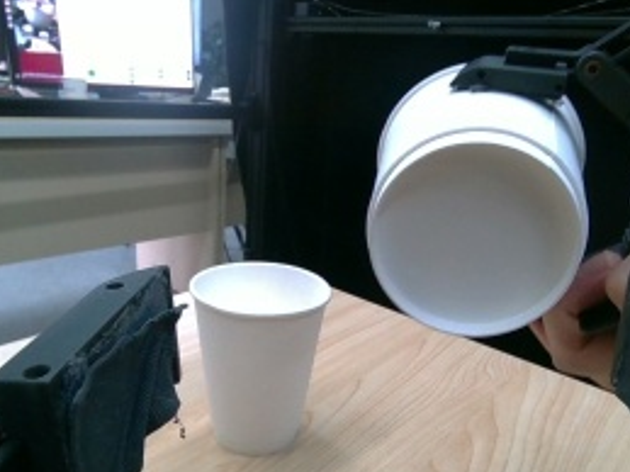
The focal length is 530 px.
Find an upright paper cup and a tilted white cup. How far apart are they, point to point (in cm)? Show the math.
Upright paper cup: pixel (259, 354), depth ≈ 31.3 cm
Tilted white cup: pixel (480, 203), depth ≈ 14.4 cm
Gap across the image ≈ 10.7 cm
Depth gap = 31.3 - 14.4 = 16.9 cm
Distance = sqrt(gap across the image^2 + depth gap^2) = sqrt(10.7^2 + 16.9^2) = 20.0 cm
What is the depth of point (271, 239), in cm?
167.0
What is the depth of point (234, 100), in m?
1.549
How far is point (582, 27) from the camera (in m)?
1.066
